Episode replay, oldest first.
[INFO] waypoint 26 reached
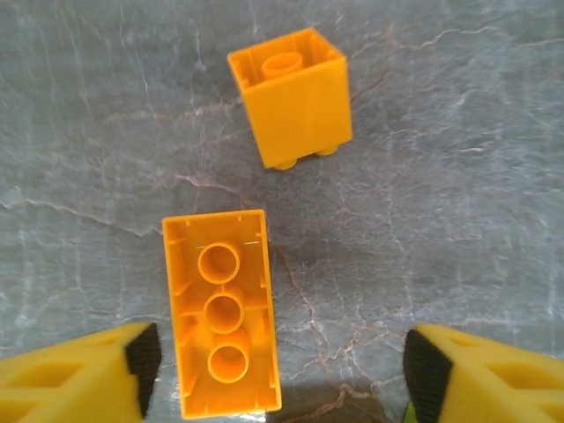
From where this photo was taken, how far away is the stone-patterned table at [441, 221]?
132 millimetres

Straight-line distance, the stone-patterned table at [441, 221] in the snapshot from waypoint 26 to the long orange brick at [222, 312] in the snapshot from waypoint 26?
88 millimetres

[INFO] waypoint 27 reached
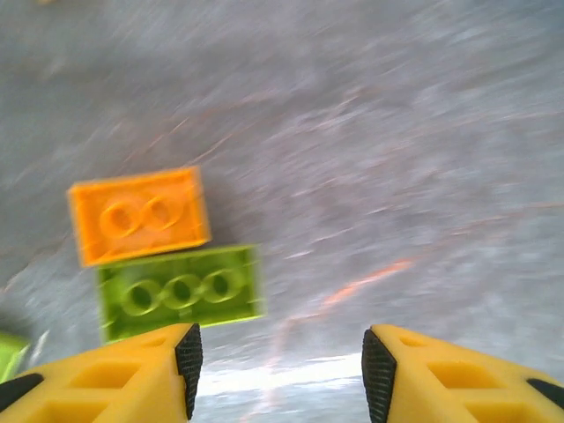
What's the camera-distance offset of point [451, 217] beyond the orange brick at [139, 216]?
56 millimetres

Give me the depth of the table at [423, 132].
193 millimetres

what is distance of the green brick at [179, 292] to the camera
145 millimetres

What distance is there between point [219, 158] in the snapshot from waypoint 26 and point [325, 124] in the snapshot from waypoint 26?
42 millimetres

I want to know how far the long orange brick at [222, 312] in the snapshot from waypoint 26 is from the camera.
113 millimetres

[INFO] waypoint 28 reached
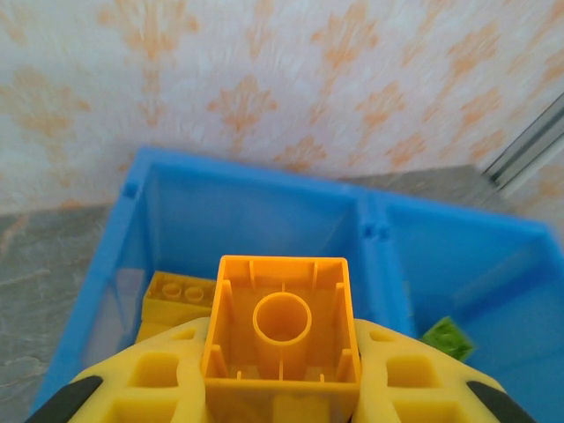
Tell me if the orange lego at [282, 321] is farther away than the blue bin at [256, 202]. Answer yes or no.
No

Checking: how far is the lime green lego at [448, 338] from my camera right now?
283 millimetres

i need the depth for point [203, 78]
255 millimetres

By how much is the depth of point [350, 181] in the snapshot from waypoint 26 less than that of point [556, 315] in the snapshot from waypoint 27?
80 millimetres

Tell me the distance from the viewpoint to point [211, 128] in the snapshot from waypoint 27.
168 millimetres

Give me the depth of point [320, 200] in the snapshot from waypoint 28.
230 millimetres

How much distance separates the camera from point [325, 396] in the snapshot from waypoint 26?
133 millimetres

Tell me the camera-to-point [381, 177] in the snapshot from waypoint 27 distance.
187 millimetres

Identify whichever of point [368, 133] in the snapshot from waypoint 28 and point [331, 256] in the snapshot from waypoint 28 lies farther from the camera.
Point [368, 133] in the snapshot from waypoint 28

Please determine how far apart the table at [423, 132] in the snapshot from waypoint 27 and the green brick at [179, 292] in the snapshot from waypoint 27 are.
153 millimetres

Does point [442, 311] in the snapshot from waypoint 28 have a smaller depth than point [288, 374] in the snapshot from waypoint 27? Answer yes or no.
No

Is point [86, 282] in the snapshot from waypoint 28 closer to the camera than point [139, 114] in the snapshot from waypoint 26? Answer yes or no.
No

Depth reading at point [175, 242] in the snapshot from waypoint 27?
144 millimetres

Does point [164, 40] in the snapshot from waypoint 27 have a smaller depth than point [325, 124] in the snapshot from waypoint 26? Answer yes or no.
No

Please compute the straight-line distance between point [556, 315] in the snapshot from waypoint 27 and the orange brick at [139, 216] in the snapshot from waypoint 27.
246 millimetres

